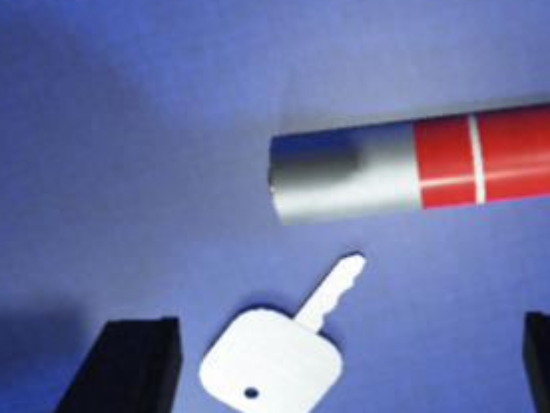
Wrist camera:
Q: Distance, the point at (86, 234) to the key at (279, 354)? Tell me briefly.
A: The distance separating the point at (86, 234) and the key at (279, 354) is roughly 5.1 centimetres.
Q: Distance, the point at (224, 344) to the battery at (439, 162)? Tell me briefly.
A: The distance separating the point at (224, 344) and the battery at (439, 162) is roughly 7.1 centimetres.
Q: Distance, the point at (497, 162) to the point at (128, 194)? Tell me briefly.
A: The distance separating the point at (497, 162) and the point at (128, 194) is roughly 8.0 centimetres.
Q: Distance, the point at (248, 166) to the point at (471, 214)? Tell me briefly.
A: The distance separating the point at (248, 166) and the point at (471, 214) is roughly 4.9 centimetres.
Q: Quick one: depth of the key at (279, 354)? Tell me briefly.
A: The key at (279, 354) lies at roughly 24.6 centimetres from the camera.
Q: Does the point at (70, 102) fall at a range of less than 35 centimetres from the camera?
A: Yes
